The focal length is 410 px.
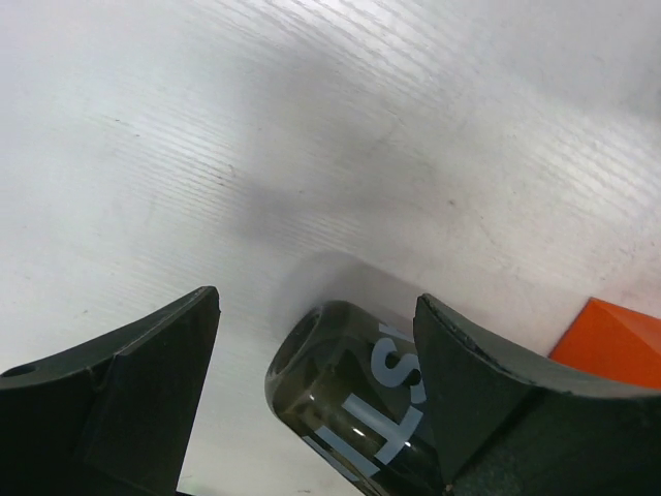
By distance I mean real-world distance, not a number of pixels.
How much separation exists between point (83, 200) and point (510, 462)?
0.20 m

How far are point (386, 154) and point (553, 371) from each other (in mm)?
133

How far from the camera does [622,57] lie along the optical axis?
0.578ft

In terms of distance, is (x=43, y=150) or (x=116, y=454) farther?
(x=43, y=150)

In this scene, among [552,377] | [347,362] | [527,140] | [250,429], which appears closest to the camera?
[552,377]

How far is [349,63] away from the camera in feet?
0.57

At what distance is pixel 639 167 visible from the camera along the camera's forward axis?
0.651ft

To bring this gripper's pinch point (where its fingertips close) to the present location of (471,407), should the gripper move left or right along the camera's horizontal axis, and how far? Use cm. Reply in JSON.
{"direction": "right", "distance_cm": 3.6}

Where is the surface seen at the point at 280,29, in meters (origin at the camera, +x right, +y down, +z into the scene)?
(-0.020, -0.092, 0.166)

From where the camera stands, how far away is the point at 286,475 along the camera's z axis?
0.29 metres

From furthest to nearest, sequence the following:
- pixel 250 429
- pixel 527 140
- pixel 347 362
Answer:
pixel 250 429 → pixel 527 140 → pixel 347 362

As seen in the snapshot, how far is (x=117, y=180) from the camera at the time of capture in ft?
0.63

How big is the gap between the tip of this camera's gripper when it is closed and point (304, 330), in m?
0.05

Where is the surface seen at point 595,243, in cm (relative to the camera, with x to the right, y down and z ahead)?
(14.3, -0.5, 21.6)

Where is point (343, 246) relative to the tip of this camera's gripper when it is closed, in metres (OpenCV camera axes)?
(0.013, -0.020, 0.061)

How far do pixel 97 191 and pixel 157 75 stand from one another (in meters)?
0.06

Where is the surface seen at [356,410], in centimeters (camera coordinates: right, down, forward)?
(1.2, 6.5, 16.6)

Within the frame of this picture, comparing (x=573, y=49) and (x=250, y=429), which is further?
(x=250, y=429)

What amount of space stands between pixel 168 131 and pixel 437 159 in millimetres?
125

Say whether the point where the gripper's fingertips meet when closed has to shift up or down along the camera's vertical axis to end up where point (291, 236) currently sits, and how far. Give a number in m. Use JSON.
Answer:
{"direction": "up", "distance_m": 0.026}

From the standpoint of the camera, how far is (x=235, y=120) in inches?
7.14

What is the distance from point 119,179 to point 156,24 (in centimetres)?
7.0

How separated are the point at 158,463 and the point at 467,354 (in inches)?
3.15

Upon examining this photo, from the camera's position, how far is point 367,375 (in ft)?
0.56

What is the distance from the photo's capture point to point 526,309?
0.763ft

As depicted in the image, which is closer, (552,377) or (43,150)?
(552,377)

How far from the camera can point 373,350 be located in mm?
175
